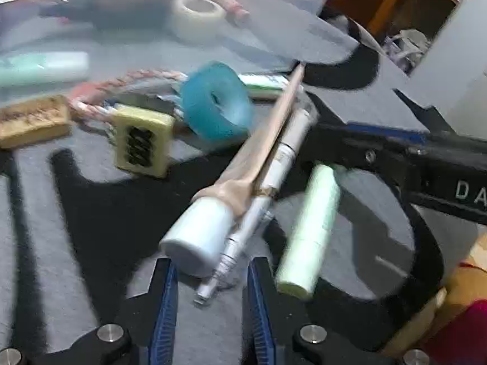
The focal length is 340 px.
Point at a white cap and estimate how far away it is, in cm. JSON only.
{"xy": [216, 206], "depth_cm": 13.1}
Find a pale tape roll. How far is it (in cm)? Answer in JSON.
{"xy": [197, 16], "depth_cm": 17.2}
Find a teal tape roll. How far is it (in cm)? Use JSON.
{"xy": [216, 100], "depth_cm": 17.0}
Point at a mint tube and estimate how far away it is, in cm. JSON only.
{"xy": [32, 67], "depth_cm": 14.9}
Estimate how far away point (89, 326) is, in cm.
11.1
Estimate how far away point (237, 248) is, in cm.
13.5
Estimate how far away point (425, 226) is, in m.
0.178
